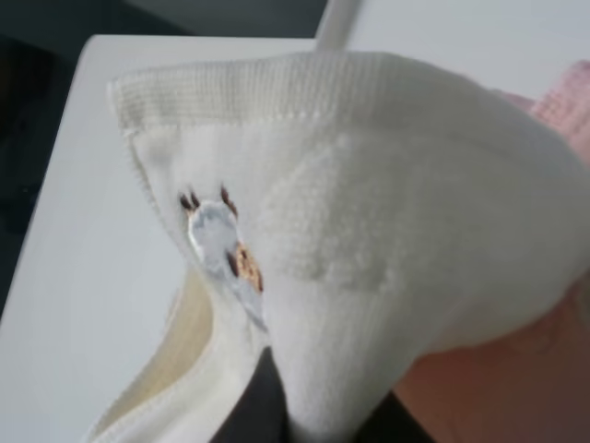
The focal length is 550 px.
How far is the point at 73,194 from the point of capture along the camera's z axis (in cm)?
54.6

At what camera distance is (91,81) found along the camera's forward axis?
1.837 feet

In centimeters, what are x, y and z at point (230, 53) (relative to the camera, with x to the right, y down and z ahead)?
(-4.4, -12.2, 39.7)

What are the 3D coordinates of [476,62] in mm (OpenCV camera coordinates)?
(80, -71, 245)

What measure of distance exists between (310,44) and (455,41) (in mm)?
107

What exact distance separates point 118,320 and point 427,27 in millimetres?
310

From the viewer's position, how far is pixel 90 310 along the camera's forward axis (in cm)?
47.3

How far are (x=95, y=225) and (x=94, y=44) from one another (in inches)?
7.82

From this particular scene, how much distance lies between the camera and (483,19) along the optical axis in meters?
0.25

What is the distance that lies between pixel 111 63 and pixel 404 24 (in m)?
0.35

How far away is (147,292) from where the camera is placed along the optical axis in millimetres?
411

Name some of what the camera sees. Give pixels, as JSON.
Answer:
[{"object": "cream-white towel", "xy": [369, 240]}, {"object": "pink towel", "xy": [567, 105]}]

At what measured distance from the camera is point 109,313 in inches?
17.65

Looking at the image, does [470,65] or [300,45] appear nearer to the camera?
[470,65]

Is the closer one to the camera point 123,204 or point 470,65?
point 470,65

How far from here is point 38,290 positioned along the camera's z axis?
1.875 ft

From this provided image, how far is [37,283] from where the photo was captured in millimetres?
575
